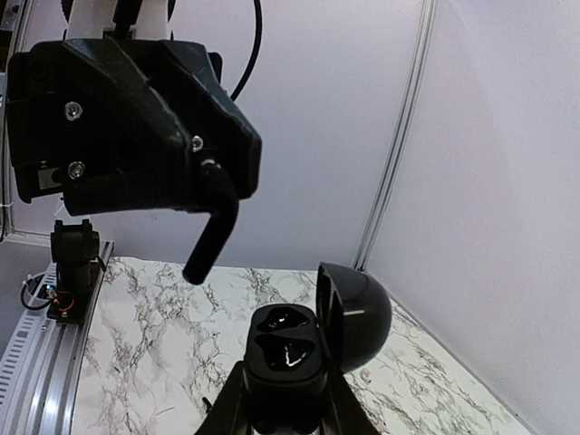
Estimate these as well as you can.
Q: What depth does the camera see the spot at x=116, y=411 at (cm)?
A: Around 30.1 cm.
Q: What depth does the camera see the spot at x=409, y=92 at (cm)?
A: Around 83.6 cm.
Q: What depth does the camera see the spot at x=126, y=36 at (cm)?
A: Around 11.2 cm.
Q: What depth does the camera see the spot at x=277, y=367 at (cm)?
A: Around 6.9 cm.
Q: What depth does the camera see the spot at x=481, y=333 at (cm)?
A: Around 54.8 cm.
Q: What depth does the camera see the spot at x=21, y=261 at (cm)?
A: Around 50.1 cm.
